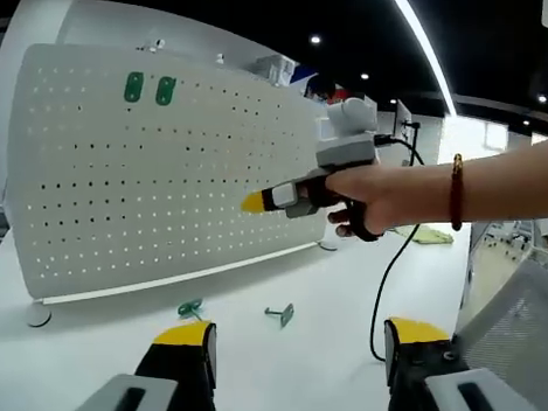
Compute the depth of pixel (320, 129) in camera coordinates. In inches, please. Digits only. 10.3
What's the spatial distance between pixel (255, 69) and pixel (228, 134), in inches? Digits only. 119.3
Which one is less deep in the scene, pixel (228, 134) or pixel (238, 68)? pixel (228, 134)
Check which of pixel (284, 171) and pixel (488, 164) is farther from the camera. pixel (284, 171)
